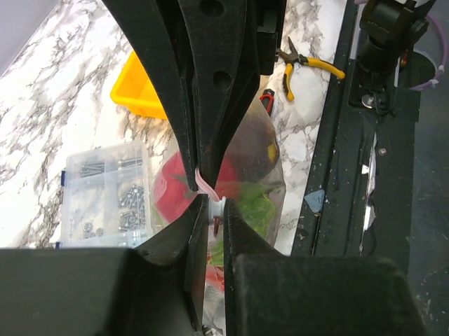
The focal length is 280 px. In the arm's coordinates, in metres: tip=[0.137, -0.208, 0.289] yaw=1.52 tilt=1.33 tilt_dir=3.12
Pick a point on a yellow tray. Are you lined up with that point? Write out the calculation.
Yellow tray: at (133, 91)
Where the gripper would land if it went straight down: (246, 267)
Offset right in the picture ~ -0.200 m
Offset up in the picture ~ 0.316 m
Picture right, in the arm's axes = (cos(yaw), sin(yaw)) = (cos(1.52), sin(1.52)) = (0.051, 0.999)
Picture up, in the arm's axes = (-sin(yaw), cos(yaw)) = (-0.999, 0.051)
Move = offset right * picture right + offset up * picture up = -0.200 * (0.051, 0.999) + 0.316 * (-0.999, 0.051) = (-0.326, -0.184) m
Goal = tip + move = (0.137, -0.208) + (-0.326, -0.184) = (-0.189, -0.392) m
Distance to move = sqrt((-0.326)**2 + (-0.184)**2) = 0.374 m
Lined up (within 0.02 m)? 0.374 >= 0.02, so no
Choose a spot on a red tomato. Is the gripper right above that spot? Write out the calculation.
Red tomato: at (173, 196)
Where the gripper would land if it went straight down: (246, 267)
Offset right in the picture ~ -0.046 m
Offset up in the picture ~ 0.033 m
Picture right, in the arm's axes = (cos(yaw), sin(yaw)) = (cos(1.52), sin(1.52)) = (0.051, 0.999)
Picture up, in the arm's axes = (-sin(yaw), cos(yaw)) = (-0.999, 0.051)
Move = offset right * picture right + offset up * picture up = -0.046 * (0.051, 0.999) + 0.033 * (-0.999, 0.051) = (-0.035, -0.044) m
Goal = tip + move = (0.137, -0.208) + (-0.035, -0.044) = (0.102, -0.252) m
Distance to move = sqrt((-0.035)**2 + (-0.044)**2) = 0.056 m
Lined up (within 0.02 m)? 0.056 >= 0.02, so no
